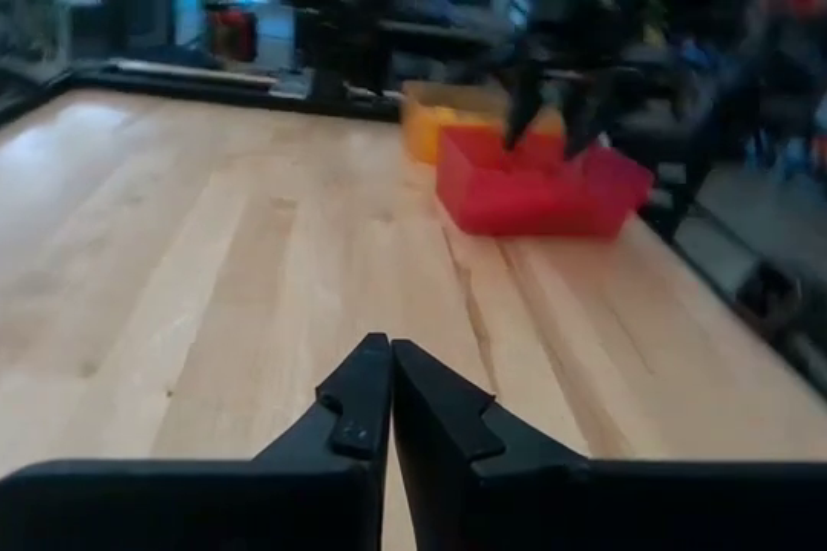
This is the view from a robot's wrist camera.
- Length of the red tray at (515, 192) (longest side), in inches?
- 7.7 inches
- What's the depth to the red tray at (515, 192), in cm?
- 44.2 centimetres
